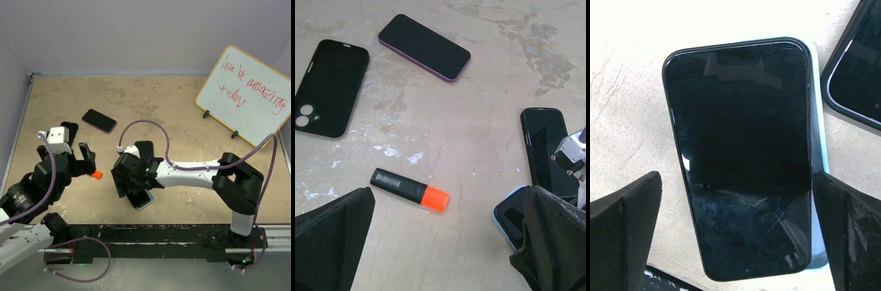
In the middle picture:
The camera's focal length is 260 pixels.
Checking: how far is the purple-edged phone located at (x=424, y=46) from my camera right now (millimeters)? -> The depth is 434 millimeters.
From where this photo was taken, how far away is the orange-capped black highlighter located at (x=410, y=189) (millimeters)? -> 347 millimeters or so.
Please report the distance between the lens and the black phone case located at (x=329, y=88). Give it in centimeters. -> Its depth is about 38.9 centimeters.
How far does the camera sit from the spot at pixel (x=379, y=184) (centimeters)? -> The spot at pixel (x=379, y=184) sits about 34.8 centimeters away.
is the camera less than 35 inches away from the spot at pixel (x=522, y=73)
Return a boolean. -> true
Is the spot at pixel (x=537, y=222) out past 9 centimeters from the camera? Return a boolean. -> true
